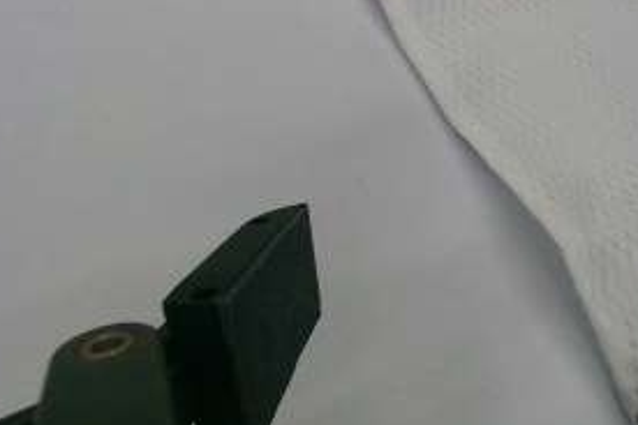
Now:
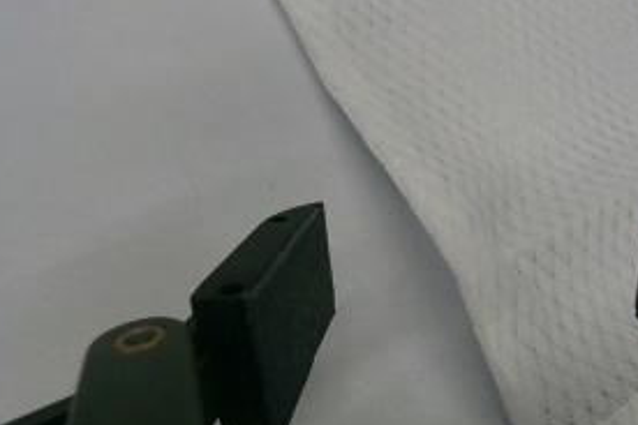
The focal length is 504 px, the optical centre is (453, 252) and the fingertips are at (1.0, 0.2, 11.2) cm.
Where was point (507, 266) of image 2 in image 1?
[596, 246]
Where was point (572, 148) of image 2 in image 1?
[636, 168]
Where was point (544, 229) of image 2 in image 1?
[621, 222]
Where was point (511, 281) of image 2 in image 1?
[600, 256]
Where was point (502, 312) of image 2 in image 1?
[595, 276]
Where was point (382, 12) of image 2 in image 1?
[487, 74]
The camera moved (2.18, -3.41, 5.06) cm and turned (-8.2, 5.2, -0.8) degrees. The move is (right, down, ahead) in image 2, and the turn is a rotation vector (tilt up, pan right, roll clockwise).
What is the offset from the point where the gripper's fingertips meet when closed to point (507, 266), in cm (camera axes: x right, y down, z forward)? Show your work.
In image 1: (596, 246)
Lens distortion: small
With the camera's turn undone = (596, 246) rotated by (8.2, -5.2, 0.8) degrees = (550, 176)
Shift in y = 176 - 266 = -90 px
Pixels from centre = 176 - 252 = -76 px
Depth = (focal length * move down - pixels from centre * move ahead) / shift = (504 * (-3.41) - (-76) * 5.06) / (-90) = (-1718.64 - (-384.56)) / (-90) = -1334.08 / (-90) = 14.8 cm
Right of the camera = (x - centre x) * depth / focal length = (507 - 453) * 14.8 / 504 = 1.6 cm
Down from the camera = (y - centre y) * depth / focal length = (266 - 252) * 14.8 / 504 = 0.4 cm
From the fingertips = (right, down, depth) - fingertips = (1.6, 0.4, 14.8) - (1.0, 0.2, 11.2) = (0.6, 0.2, 3.6) cm
Between the fingers? no
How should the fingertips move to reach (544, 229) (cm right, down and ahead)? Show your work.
In image 1: (621, 222)
Lens distortion: small
With the camera's turn undone = (621, 222) rotated by (8.2, -5.2, 0.8) degrees = (575, 152)
Shift in y = 152 - 229 = -77 px
Pixels from centre = 152 - 252 = -100 px
Depth = (focal length * move down - pixels from centre * move ahead) / shift = (504 * (-3.41) - (-100) * 5.06) / (-77) = (-1718.64 - (-506)) / (-77) = -1212.64 / (-77) = 15.7 cm
Right of the camera = (x - centre x) * depth / focal length = (544 - 453) * 15.7 / 504 = 2.8 cm
Down from the camera = (y - centre y) * depth / focal length = (229 - 252) * 15.7 / 504 = -0.7 cm
From the fingertips = (right, down, depth) - fingertips = (2.8, -0.7, 15.7) - (1.0, 0.2, 11.2) = (1.8, -0.9, 4.5) cm
Between the fingers? no
